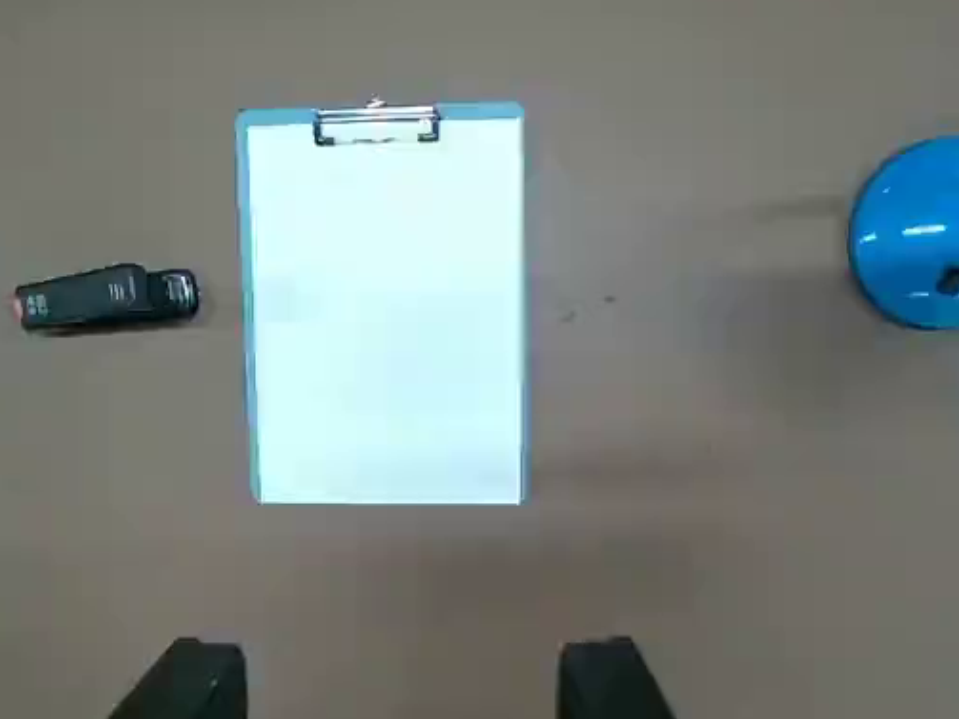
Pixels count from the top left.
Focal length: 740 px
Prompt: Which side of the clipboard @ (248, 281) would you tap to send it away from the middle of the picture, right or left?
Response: right

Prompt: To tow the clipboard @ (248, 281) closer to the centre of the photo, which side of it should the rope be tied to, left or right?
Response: right

